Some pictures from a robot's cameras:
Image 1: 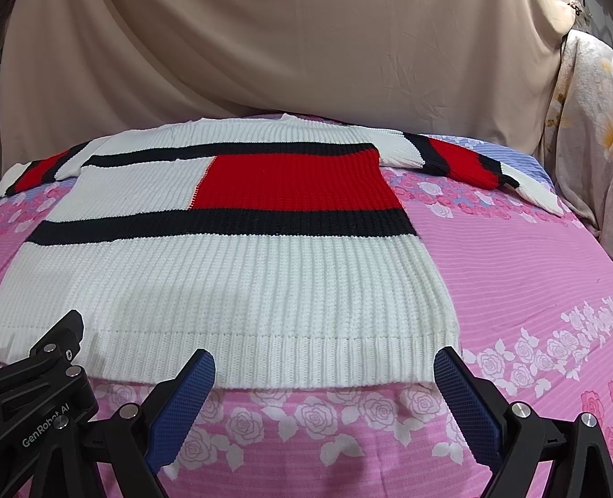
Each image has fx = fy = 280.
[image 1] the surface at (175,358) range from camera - 142 millimeters
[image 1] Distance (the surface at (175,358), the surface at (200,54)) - 587 millimeters
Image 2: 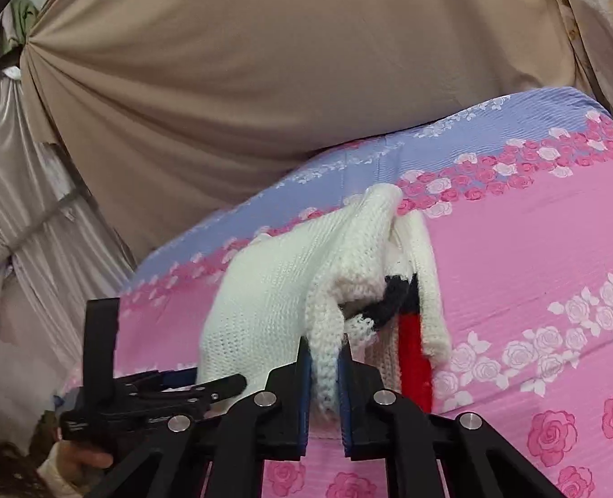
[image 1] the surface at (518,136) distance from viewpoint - 535 millimeters
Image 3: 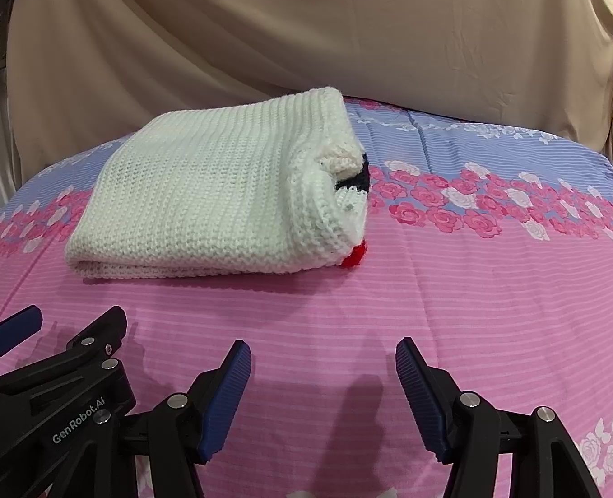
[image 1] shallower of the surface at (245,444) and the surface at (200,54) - the surface at (245,444)
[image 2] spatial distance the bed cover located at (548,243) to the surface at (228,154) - 719 millimeters
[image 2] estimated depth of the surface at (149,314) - 557 millimeters
